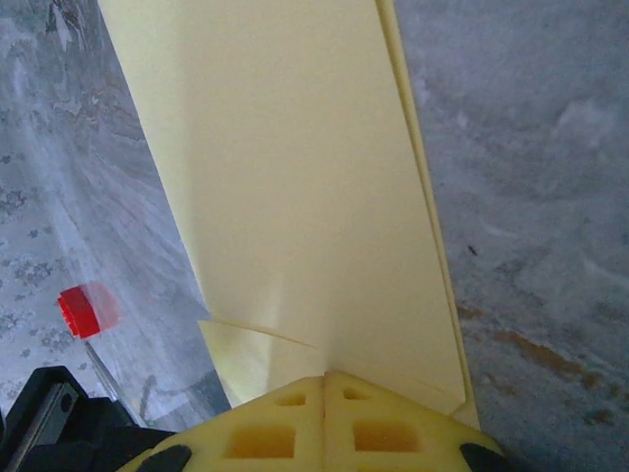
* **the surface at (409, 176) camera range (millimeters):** 60
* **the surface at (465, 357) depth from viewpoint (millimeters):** 63
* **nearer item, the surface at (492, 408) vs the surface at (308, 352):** surface at (492, 408)
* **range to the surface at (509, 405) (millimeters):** 60
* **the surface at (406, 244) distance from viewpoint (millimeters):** 65
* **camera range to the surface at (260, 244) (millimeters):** 102
